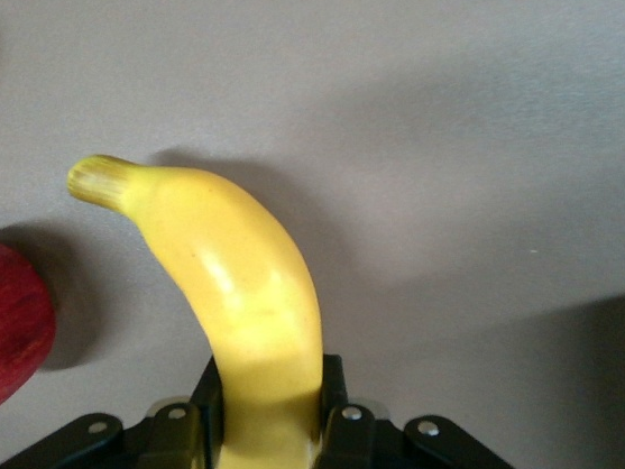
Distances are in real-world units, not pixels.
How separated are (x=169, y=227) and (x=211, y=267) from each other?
1.9 cm

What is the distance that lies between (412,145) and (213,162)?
80 millimetres

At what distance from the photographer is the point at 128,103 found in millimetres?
177

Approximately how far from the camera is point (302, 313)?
0.451ft

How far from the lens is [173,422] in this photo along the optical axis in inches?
4.44

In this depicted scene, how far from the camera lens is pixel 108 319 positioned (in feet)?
0.64

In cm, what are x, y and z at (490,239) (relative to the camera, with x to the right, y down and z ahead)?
(7.1, 0.2, 17.5)

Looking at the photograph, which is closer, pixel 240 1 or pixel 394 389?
pixel 240 1

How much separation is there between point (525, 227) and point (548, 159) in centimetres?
2.7

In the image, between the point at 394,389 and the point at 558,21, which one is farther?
the point at 394,389

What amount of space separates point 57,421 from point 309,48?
206mm

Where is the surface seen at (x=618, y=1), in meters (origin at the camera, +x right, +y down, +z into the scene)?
(0.110, -0.084, 0.157)

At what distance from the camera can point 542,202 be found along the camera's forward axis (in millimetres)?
171

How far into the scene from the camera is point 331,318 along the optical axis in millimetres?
185

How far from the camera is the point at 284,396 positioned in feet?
0.44

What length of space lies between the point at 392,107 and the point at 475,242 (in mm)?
63

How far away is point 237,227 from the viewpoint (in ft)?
0.44

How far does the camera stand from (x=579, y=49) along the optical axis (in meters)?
0.16

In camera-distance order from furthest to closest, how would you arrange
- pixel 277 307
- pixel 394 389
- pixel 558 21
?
pixel 394 389 → pixel 558 21 → pixel 277 307

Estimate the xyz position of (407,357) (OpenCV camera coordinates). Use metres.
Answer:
(0.040, 0.052, 0.186)

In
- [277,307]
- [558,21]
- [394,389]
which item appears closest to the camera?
[277,307]

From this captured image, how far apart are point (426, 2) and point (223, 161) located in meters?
0.10

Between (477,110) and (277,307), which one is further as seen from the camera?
(477,110)
